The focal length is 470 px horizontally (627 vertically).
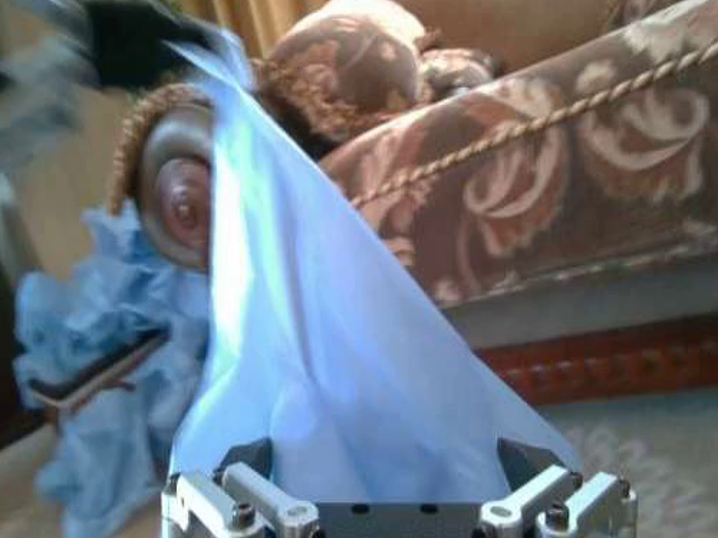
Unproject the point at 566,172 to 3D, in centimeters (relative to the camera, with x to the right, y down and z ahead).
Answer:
(26.6, -9.2, 60.2)

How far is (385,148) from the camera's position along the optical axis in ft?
2.360

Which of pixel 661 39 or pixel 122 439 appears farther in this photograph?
pixel 122 439

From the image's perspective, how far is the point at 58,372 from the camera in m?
1.272

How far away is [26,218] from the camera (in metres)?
1.893

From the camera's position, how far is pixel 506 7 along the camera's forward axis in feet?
4.456

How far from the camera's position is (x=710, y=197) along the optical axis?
1.794ft

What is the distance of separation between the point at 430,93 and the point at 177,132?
555 mm

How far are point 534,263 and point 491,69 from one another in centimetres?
80.1

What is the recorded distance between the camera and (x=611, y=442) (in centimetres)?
75.3

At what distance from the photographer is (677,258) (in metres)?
0.583

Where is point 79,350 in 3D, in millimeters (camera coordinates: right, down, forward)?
(-775, 171, 1281)

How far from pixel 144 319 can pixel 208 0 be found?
1.613 metres

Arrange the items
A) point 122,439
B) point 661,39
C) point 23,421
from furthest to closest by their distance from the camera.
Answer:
point 23,421, point 122,439, point 661,39

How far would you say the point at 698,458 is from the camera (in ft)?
2.206

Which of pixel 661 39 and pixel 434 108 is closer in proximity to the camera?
pixel 661 39

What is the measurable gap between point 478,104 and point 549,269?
198 millimetres

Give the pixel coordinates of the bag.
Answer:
(326, 360)
